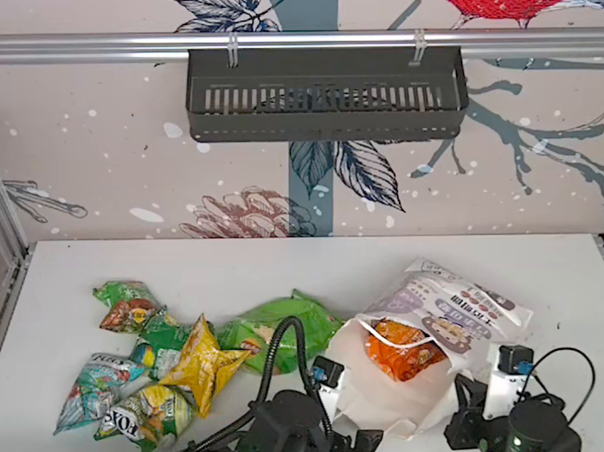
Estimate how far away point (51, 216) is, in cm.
121.8
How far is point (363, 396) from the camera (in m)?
0.97
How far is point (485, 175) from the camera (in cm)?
116.0
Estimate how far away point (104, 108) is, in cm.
105.8
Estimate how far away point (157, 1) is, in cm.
91.1
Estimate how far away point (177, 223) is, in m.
1.24
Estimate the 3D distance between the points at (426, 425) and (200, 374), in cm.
33.3
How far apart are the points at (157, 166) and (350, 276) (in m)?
0.41
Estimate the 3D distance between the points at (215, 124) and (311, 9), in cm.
22.7
